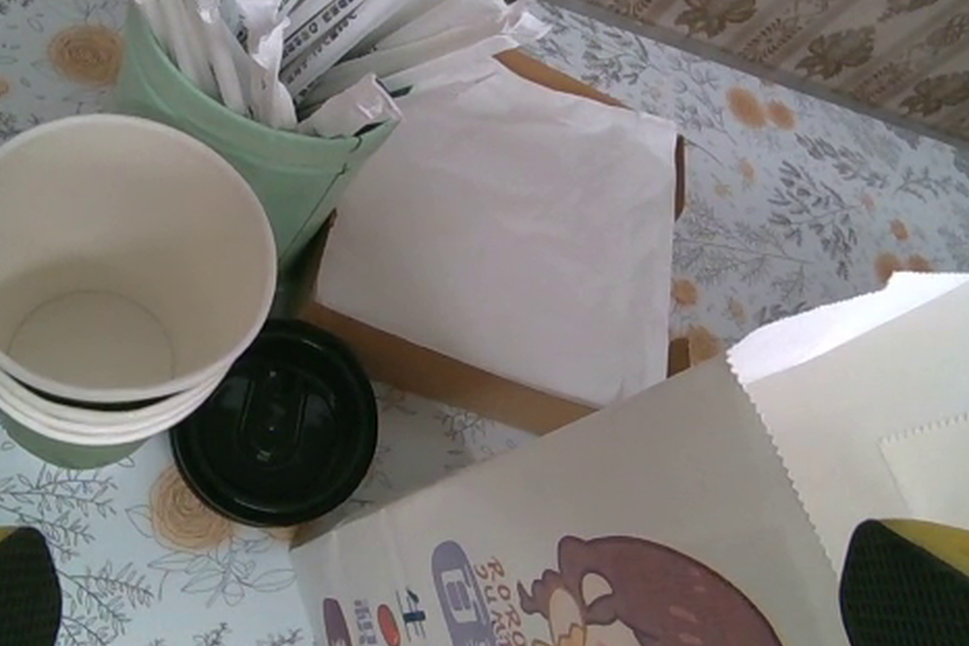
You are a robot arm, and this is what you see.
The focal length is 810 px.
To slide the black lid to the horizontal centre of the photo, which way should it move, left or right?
Right.
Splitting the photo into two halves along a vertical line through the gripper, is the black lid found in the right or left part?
Left.
